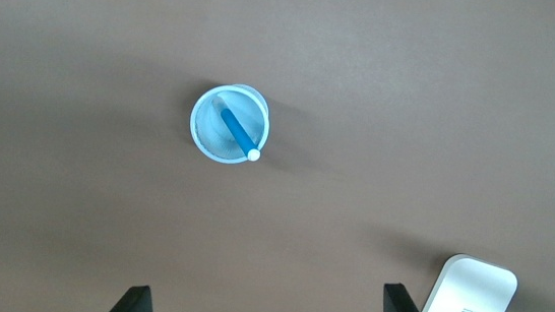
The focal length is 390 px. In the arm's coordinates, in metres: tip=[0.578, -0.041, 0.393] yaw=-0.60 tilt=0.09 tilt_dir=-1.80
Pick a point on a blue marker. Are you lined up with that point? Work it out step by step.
Blue marker: at (245, 142)
Where the gripper would land: (274, 137)
Error right in the picture ≈ -0.032 m
Error up in the picture ≈ 0.011 m
Picture right, in the arm's axes = (cos(yaw), sin(yaw)) = (cos(-0.60), sin(-0.60)) = (0.825, -0.565)
Picture up, in the arm's axes = (-sin(yaw), cos(yaw)) = (0.565, 0.825)
Move = error right · picture right + error up · picture up = -0.032 · (0.825, -0.565) + 0.011 · (0.565, 0.825) = (-0.020, 0.027) m
New position = tip + move = (0.578, -0.041) + (-0.020, 0.027) = (0.558, -0.014) m
Distance to move = √((-0.020)² + 0.027²) = 0.034 m
Lined up (within 0.02 m)? 0.034 ≥ 0.02, so no
